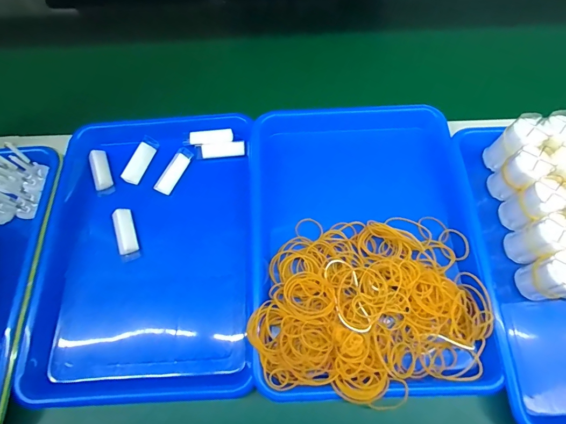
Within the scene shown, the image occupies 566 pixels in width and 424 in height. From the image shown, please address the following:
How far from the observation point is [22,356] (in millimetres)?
362

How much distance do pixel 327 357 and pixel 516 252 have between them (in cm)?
23.9

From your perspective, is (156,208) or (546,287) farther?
(156,208)

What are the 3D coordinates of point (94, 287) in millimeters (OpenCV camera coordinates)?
(-215, 86, 404)

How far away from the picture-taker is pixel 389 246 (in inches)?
15.51

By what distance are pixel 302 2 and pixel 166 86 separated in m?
0.364

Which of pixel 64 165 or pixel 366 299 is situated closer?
pixel 366 299

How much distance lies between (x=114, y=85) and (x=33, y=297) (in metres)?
0.506

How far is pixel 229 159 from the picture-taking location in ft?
1.503

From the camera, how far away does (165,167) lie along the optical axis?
0.460m

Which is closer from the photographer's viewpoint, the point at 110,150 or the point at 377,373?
the point at 377,373

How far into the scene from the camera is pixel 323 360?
0.340 metres

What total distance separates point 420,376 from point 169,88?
0.780m

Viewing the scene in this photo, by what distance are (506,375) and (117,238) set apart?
0.438 m

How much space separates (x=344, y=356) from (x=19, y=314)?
13.48 inches

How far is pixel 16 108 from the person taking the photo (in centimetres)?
63.5

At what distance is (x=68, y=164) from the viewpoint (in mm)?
455

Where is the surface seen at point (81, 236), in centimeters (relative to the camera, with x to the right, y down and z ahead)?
(-24.4, 2.9, 42.7)

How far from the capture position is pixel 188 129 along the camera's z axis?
458 millimetres

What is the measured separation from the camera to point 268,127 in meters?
0.441

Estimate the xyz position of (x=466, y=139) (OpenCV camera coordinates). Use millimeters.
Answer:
(230, -91, 436)

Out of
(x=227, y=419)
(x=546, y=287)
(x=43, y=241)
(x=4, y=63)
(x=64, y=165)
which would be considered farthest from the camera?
(x=4, y=63)

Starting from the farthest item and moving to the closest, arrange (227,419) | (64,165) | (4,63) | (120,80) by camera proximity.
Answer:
(120,80) → (4,63) → (64,165) → (227,419)
